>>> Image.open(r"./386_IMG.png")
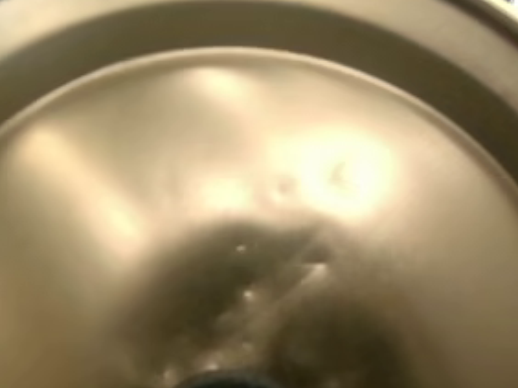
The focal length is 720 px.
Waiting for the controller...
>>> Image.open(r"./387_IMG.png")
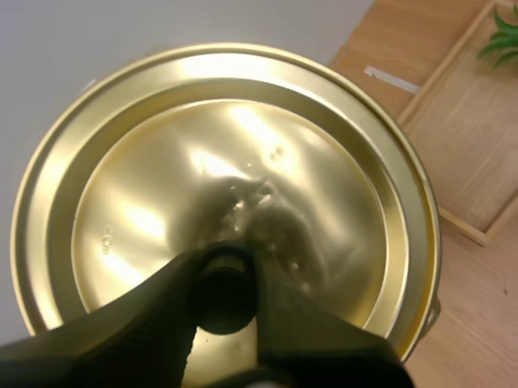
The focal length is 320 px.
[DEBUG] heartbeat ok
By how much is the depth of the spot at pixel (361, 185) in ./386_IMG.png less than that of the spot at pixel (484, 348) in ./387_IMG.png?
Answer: 17.5 cm.
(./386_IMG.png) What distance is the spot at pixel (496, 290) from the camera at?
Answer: 14.5 cm.
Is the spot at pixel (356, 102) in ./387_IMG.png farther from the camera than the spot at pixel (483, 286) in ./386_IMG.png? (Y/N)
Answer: N.
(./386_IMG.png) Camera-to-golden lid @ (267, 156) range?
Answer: 15.0 cm.
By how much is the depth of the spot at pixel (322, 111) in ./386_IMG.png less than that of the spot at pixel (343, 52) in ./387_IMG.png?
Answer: 32.7 cm.
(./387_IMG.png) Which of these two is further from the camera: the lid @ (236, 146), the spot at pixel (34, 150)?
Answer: The spot at pixel (34, 150).
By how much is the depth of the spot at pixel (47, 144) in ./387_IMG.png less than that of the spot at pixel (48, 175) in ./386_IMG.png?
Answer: 2.9 cm.
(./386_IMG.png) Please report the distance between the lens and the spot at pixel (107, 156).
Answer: 15.3 cm.
